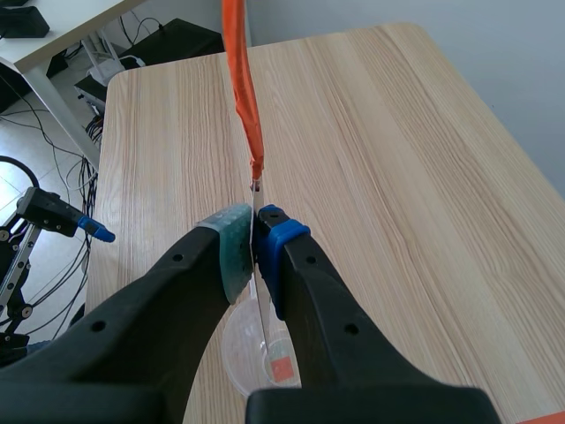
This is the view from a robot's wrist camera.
How much distance separates the camera from the surface at (541, 200)?
a) 0.699 metres
b) 1.711 metres
c) 0.447 metres
d) 1.094 metres
Answer:
c
the camera and the surface at (108, 197) more than 0.8 metres apart?
a) Yes
b) No
Answer:
b
How far does the surface at (414, 188) lie from the point of view of this shot?
a) 0.253 metres
b) 0.467 metres
Answer:
b
Find the distance between the surface at (477, 75) and the camera.
a) 0.729 metres
b) 0.366 metres
c) 0.092 metres
d) 0.184 metres
Answer:
a
How much further away from here is the surface at (383, 186) than the surface at (76, 220)?
a) 0.144 metres
b) 0.304 metres
Answer:
a
In three-dimensional space, how far apart are the surface at (430, 176) and the surface at (541, 200)?
a) 0.143 metres
b) 0.311 metres
c) 0.679 metres
d) 1.480 metres
Answer:
a
